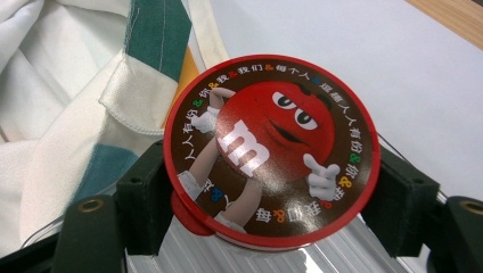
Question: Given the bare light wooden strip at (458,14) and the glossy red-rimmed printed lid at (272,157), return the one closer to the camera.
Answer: The glossy red-rimmed printed lid

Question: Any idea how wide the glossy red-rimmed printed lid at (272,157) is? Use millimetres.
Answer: 67 millimetres

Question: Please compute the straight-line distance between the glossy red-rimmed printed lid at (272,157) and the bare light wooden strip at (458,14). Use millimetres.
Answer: 347 millimetres

